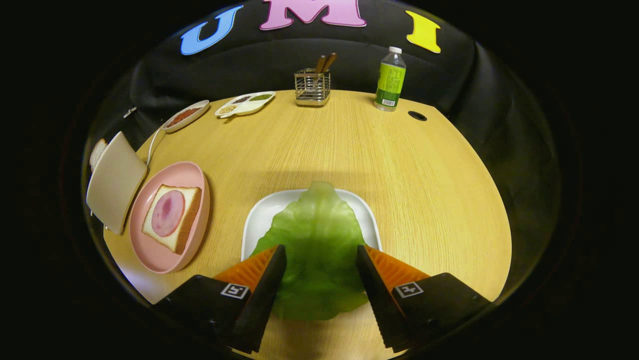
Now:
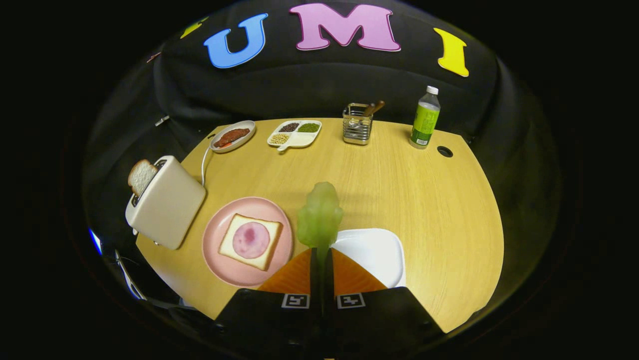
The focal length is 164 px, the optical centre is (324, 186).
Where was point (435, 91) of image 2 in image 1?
[398, 50]
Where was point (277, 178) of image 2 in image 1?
[214, 145]
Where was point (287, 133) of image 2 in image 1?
[236, 104]
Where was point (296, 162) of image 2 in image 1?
[239, 127]
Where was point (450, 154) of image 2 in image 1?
[424, 118]
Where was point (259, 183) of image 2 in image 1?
[196, 152]
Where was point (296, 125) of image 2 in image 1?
[249, 97]
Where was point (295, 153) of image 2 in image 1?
[241, 120]
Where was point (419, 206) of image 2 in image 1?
[392, 164]
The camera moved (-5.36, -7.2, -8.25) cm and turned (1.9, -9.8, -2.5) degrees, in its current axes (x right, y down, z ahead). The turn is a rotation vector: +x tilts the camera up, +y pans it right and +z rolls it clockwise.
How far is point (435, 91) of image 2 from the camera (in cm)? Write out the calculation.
Same point in image 1: (398, 50)
Lens distortion: too large to triangulate
Depth by eye ≈ 25.8 cm
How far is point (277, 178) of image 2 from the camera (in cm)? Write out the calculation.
Same point in image 1: (214, 145)
Lens distortion: too large to triangulate
Depth by eye ≈ 38.4 cm
